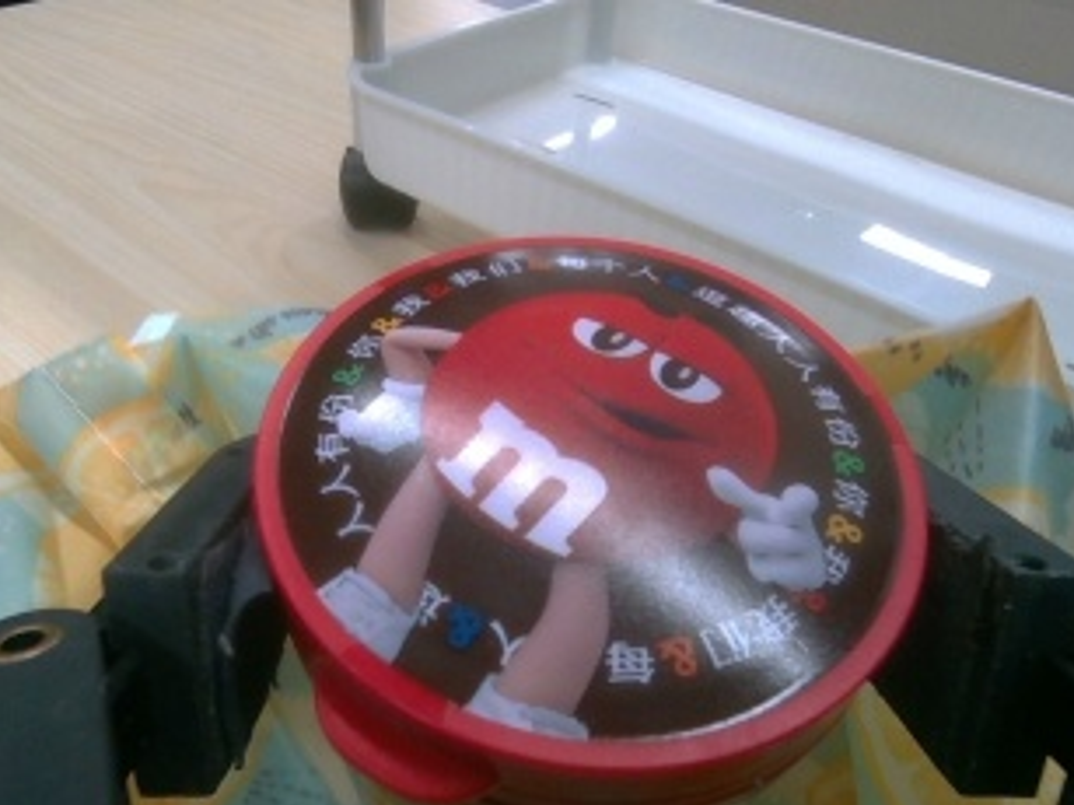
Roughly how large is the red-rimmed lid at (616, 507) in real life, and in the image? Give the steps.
Actual size ~ 6.4 cm
Endpoints: (267, 539), (918, 481)
Size in pixels = sqrt((918 - 267)**2 + (539 - 481)**2) = 654 px
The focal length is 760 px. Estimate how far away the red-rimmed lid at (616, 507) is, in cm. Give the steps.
Depth = focal length * actual size / size in pixels = 760 * 6.4 / 654 = 7.4 cm
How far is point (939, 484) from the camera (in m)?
0.083
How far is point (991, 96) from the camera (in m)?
0.333
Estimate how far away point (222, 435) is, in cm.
14.8
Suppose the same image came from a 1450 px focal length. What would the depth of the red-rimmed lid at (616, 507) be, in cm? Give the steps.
Depth = focal length * actual size / size in pixels = 1450 * 6.4 / 654 = 14.2 cm
